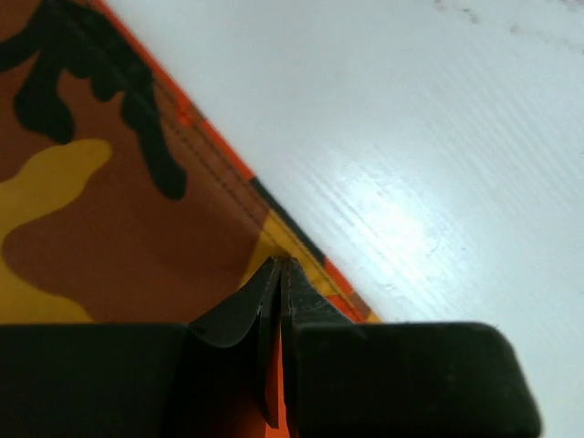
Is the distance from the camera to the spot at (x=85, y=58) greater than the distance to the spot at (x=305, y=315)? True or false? true
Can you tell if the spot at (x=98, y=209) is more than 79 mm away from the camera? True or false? true
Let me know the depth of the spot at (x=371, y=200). 148 mm
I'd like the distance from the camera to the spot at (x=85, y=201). 131 mm
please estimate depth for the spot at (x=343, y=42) 133 mm
